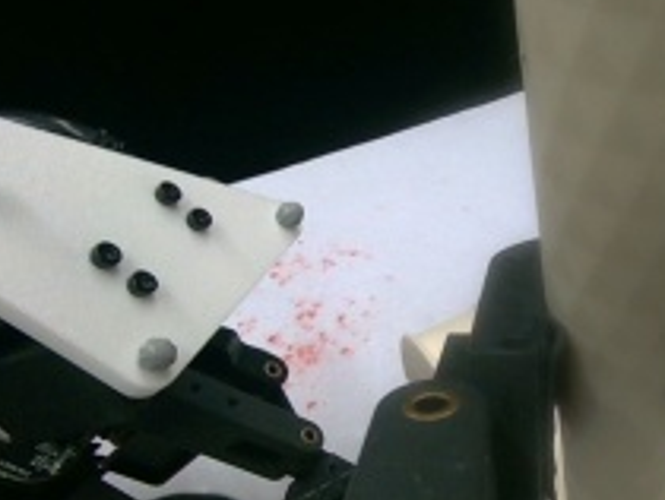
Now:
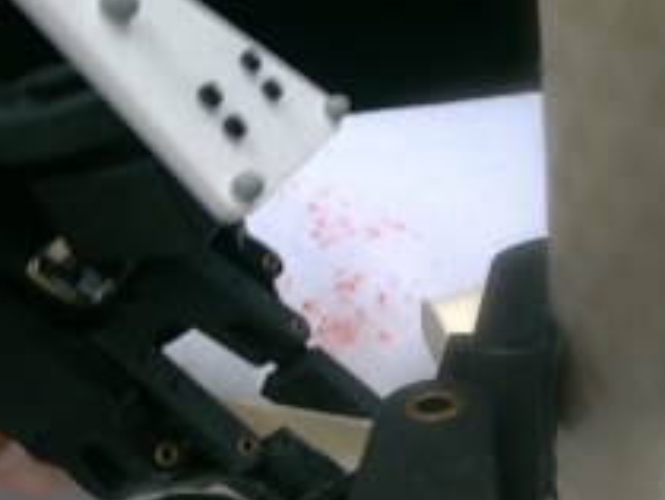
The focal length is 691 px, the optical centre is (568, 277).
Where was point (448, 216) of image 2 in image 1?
[397, 235]
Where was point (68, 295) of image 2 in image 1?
moved
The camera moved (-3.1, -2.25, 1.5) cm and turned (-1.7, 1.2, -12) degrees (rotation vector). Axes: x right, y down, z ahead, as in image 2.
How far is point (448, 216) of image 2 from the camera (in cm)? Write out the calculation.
Match in image 1: (397, 235)
Lens distortion: small
Corrected for the turn = (397, 235) rotated by (1.7, -1.2, 12) degrees = (396, 178)
Parallax in x = 396 − 448 = -52 px
Pixels from centre = 396 − 568 = -172 px
Depth = (focal length × move right − pixels from centre × move ahead) ÷ parallax = (691 × (-3.1) − (-172) × 1.5) ÷ (-52) = (-2142.1 − (-258)) ÷ (-52) = -1884.1 ÷ (-52) = 36.2 cm
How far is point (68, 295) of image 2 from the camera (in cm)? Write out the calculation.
Match in image 1: it moved, so can't triangulate
Depth ≈ 14.4 cm
